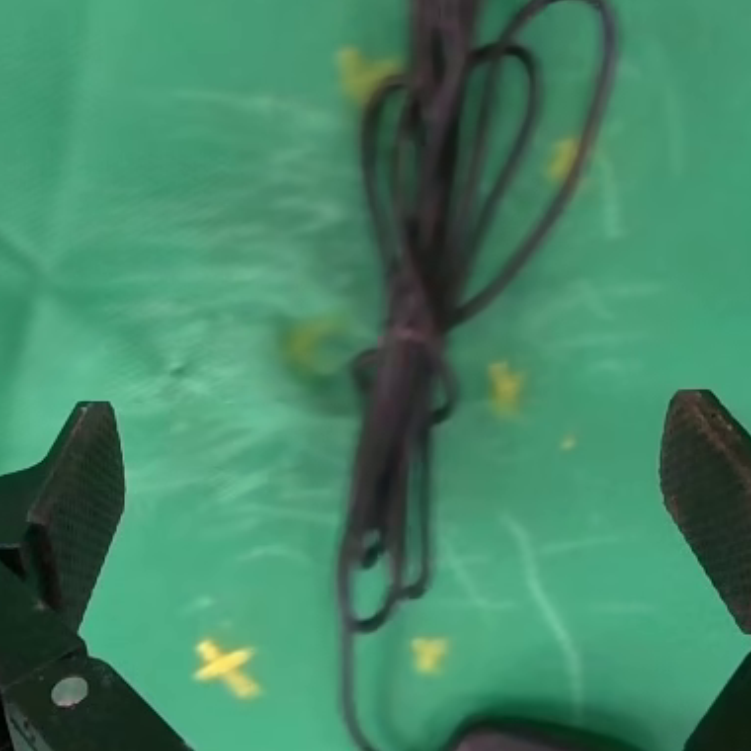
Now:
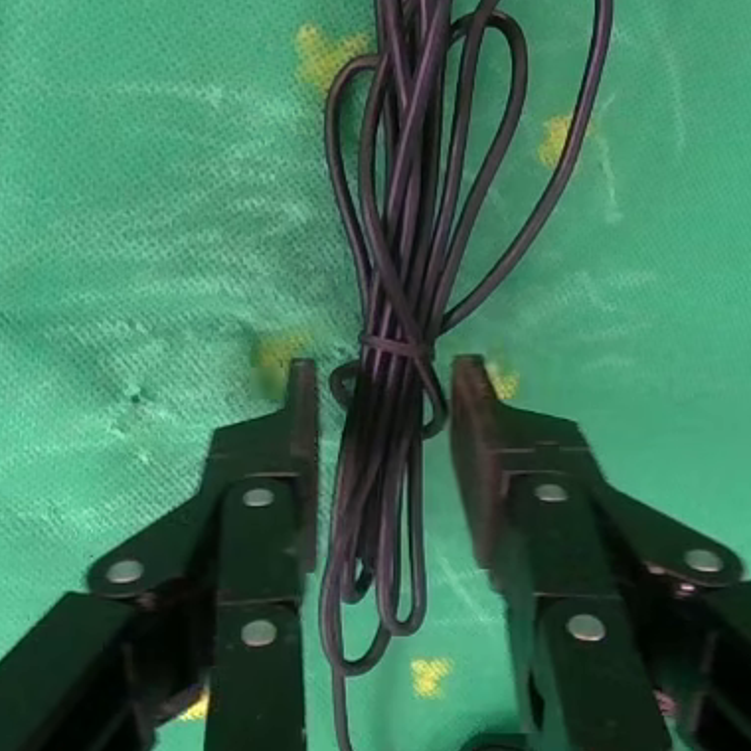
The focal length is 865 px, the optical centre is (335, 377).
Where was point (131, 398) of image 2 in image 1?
[172, 372]
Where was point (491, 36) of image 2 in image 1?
[509, 63]
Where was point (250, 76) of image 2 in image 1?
[294, 88]
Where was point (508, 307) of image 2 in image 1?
[516, 308]
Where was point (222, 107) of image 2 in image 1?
[269, 115]
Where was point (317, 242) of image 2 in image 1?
[347, 239]
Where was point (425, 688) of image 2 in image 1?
[425, 666]
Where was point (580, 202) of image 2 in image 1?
[584, 217]
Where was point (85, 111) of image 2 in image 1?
[149, 113]
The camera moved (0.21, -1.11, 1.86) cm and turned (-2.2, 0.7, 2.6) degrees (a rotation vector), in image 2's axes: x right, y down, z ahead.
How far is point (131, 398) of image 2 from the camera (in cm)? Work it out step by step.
In image 1: (172, 372)
Lens distortion: small
Without the rotation = (172, 372) rotated by (2.2, -0.7, -2.6) degrees = (160, 346)
Disparity in y = 346 - 398 = -52 px
Pixels from centre = 346 - 377 = -31 px
Depth = (focal length * move down - pixels from centre * move ahead) / disparity = (865 * (-1.11) - (-31) * 1.86) / (-52) = (-960.15 - (-57.66)) / (-52) = -902.49 / (-52) = 17.4 cm
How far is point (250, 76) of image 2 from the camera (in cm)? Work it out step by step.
In image 1: (294, 88)
Lens distortion: small
Without the rotation = (294, 88) rotated by (2.2, -0.7, -2.6) degrees = (269, 53)
Disparity in y = 53 - 76 = -23 px
Pixels from centre = 53 - 377 = -324 px
Depth = (focal length * move down - pixels from centre * move ahead) / disparity = (865 * (-1.11) - (-324) * 1.86) / (-23) = (-960.15 - (-602.64)) / (-23) = -357.51 / (-23) = 15.5 cm
